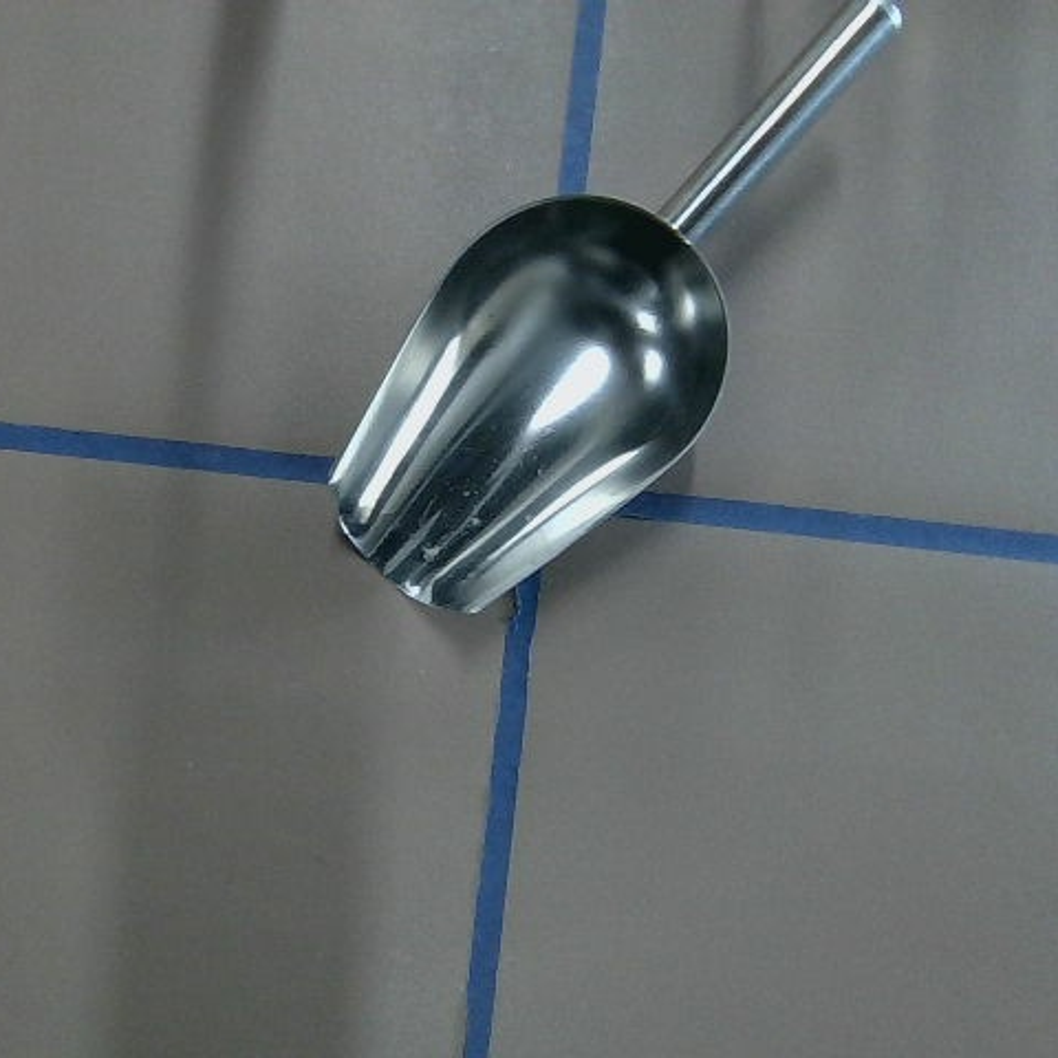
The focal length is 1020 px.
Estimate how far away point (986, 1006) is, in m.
0.343
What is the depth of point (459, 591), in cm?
35.0
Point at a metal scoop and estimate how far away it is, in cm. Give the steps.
Pixel: (556, 375)
Opposite edges: (521, 212), (726, 349)
Span in the image = sqrt((726 - 521)^2 + (349 - 212)^2) = 247 px
Real span ≈ 7.8 cm
Distance = focal length * real span / span in the image = 1020 * 7.8 / 247 = 32.2 cm
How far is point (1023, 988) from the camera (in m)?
0.343
